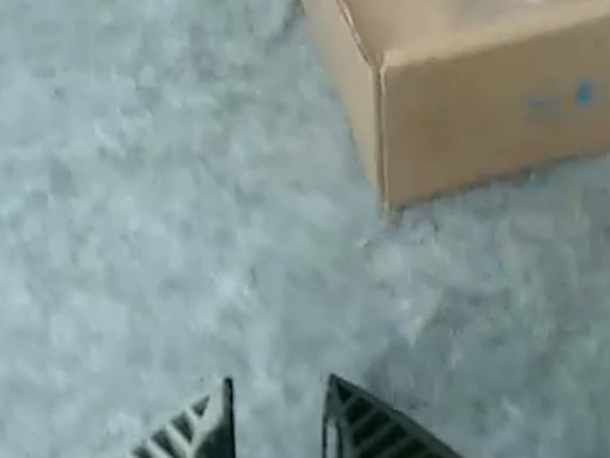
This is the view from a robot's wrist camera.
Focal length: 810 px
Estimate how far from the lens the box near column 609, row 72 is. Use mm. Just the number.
196
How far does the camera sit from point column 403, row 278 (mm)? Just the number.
226
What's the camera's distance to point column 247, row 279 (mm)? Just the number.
233
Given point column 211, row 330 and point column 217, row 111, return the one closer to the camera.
point column 211, row 330
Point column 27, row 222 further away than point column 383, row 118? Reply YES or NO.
YES
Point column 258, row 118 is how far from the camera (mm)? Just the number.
265
